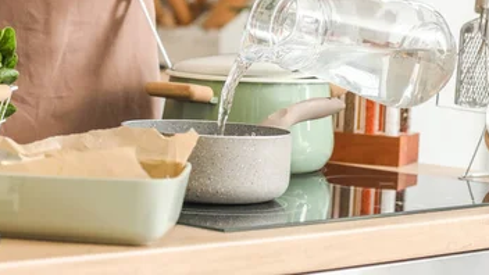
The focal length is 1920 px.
Question: Estimate the camera's range to the mint green saucepan. Tell me briefly.
Answer: Approximately 2.27 m.

